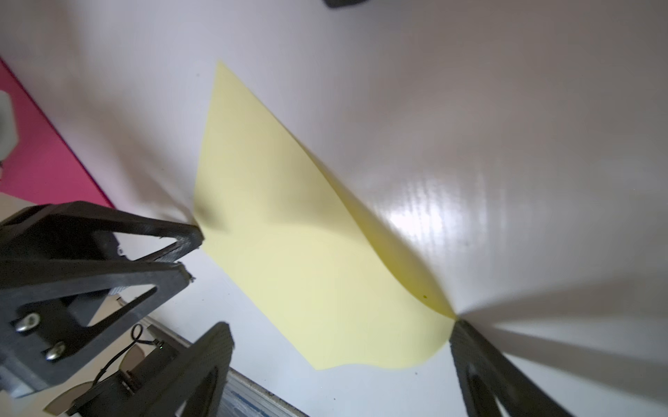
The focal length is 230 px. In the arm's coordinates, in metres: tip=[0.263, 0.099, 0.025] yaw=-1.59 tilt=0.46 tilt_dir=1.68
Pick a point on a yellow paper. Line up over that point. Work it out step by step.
Yellow paper: pixel (286, 239)
Where the gripper would land: (360, 295)
Error right in the picture ≈ -0.041 m
Error up in the picture ≈ 0.017 m
Picture right, in the arm's axes = (cos(yaw), sin(yaw)) = (cos(-1.59), sin(-1.59)) = (-0.019, -1.000)
Picture up, in the arm's axes = (-sin(yaw), cos(yaw)) = (1.000, -0.019)
Move = error right · picture right + error up · picture up = -0.041 · (-0.019, -1.000) + 0.017 · (1.000, -0.019) = (0.018, 0.041) m
Target = tip + move = (0.263, 0.099) + (0.018, 0.041) = (0.281, 0.140) m
Distance to move = √(0.018² + 0.041²) = 0.045 m
Lined up already (within 0.02 m)? 0.045 ≥ 0.02, so no
